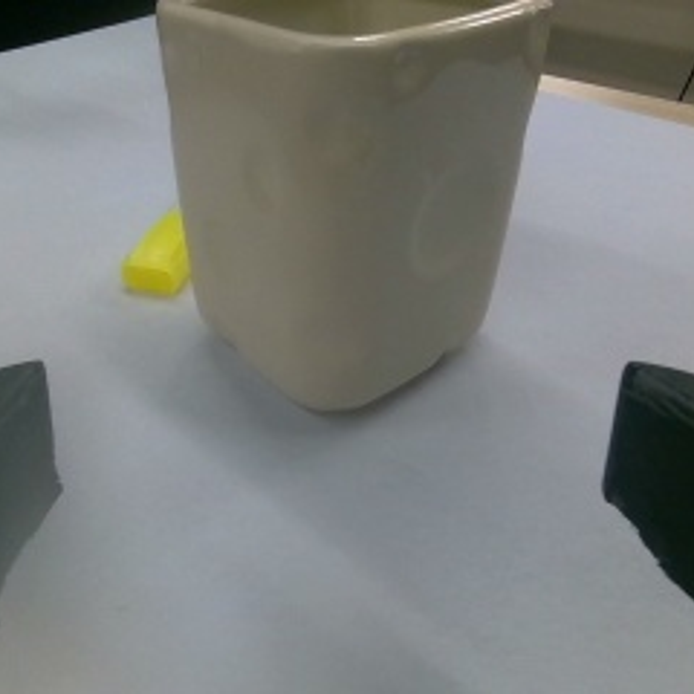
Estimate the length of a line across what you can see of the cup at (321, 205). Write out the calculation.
Actual size ≈ 9.3 cm
Opposite edges: (180, 205), (510, 205)
Size in pixels = 510 - 180 = 330 px
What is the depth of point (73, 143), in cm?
37.2
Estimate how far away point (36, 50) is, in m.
0.542
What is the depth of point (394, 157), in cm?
13.7
